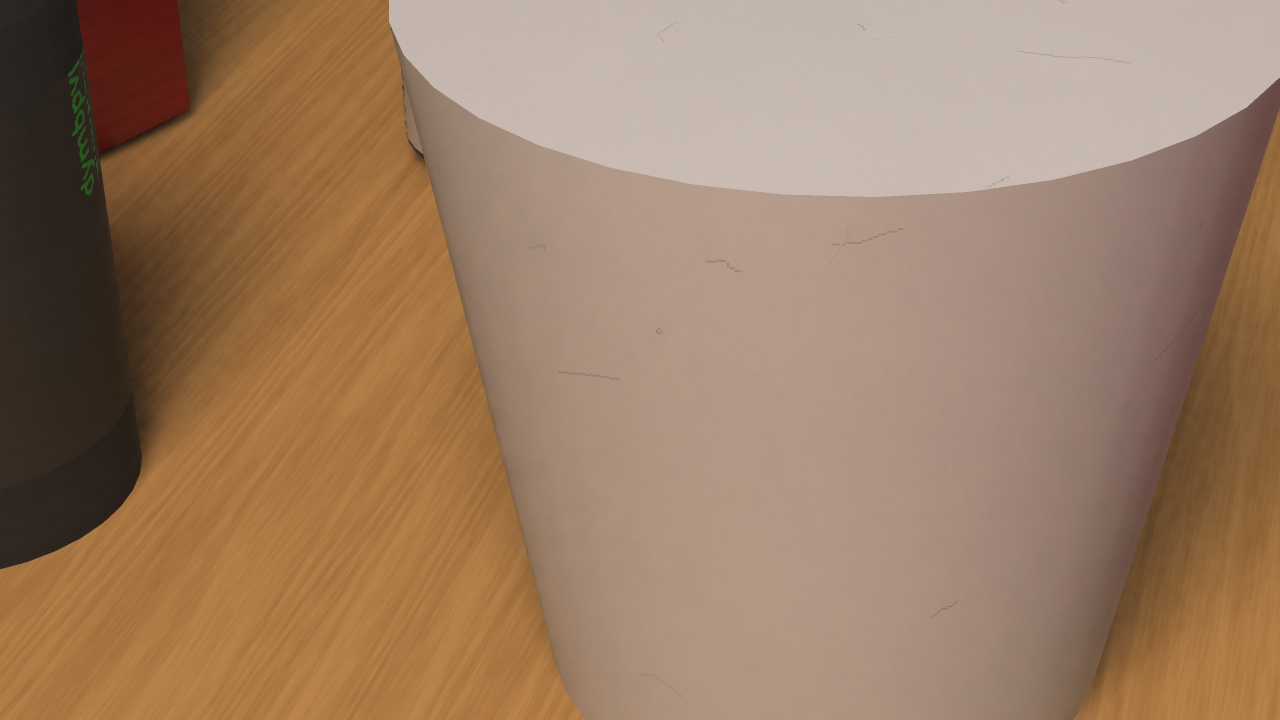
distance from camera to pixel [1115, 79]? No need to be exact.
0.31 m
distance from camera to pixel [1142, 545]? No need to be exact.
0.41 m
distance from camera to pixel [1191, 0]? No need to be exact.
0.33 m
distance from camera to pixel [987, 467]? No need to be exact.
0.31 m
distance from camera to pixel [664, 514]? No need to be exact.
0.32 m
distance from camera to pixel [784, 601]? No need to be exact.
0.33 m
Any idea how far pixel [1270, 150] is from pixel [784, 601]? No need to be exact.
0.24 m
Check: pixel [1270, 150] nearer than 0.28 m to camera? True or false?
False
